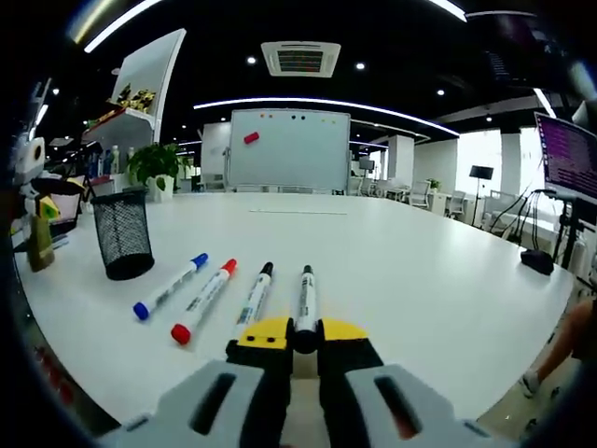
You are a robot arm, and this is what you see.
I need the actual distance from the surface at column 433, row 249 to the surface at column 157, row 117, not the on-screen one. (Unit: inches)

approx 60.0 in

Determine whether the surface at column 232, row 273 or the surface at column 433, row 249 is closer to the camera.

The surface at column 232, row 273 is nearer the lens.

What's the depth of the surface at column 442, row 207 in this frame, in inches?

138.2 in, roughly.

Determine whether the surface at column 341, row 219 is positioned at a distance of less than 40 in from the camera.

Yes.

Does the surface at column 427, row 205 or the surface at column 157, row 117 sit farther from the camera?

The farther one is the surface at column 427, row 205.

